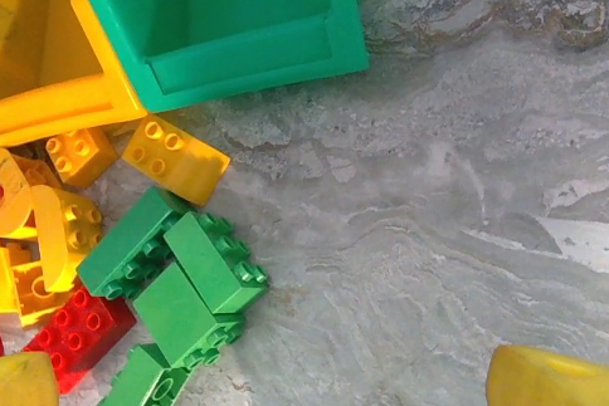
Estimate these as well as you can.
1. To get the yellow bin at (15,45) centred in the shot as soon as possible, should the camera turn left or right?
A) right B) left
B)
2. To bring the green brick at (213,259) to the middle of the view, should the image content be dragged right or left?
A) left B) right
B)
